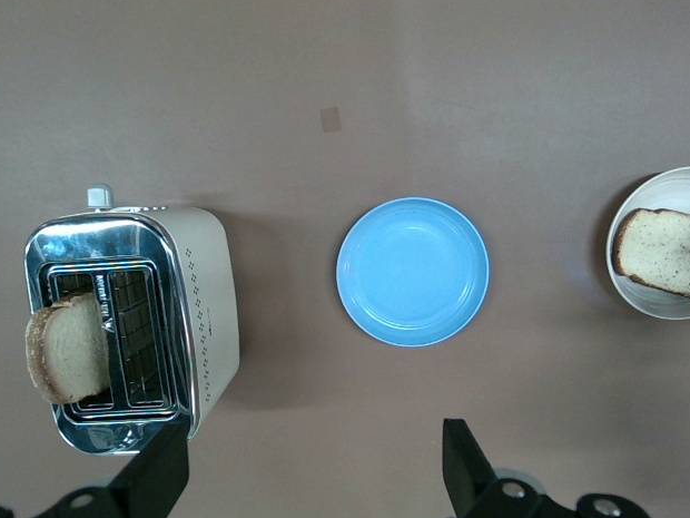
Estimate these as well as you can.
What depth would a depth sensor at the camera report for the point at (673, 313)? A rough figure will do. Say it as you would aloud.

fifty-seven centimetres

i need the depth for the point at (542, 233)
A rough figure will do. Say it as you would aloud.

fifty-eight centimetres

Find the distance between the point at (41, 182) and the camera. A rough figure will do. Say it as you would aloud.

fifty-eight centimetres

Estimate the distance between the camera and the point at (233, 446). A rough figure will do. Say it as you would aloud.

sixty-three centimetres

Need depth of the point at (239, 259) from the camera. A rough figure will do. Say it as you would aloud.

fifty-nine centimetres

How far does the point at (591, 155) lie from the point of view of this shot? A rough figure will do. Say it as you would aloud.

fifty-six centimetres

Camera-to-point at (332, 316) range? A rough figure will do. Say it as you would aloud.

sixty centimetres

